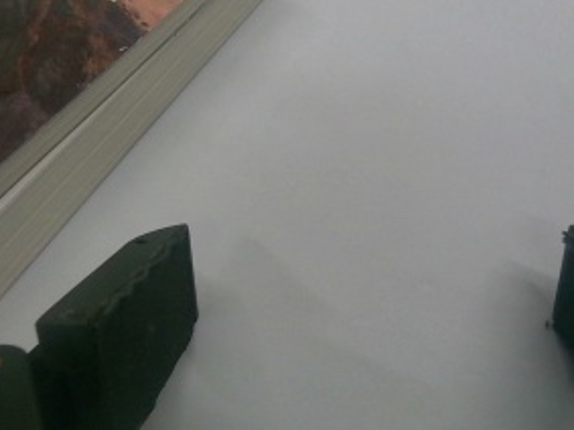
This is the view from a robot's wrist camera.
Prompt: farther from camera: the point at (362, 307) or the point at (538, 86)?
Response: the point at (538, 86)

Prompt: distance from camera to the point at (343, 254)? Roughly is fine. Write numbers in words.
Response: four inches

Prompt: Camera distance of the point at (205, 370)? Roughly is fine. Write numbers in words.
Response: four inches

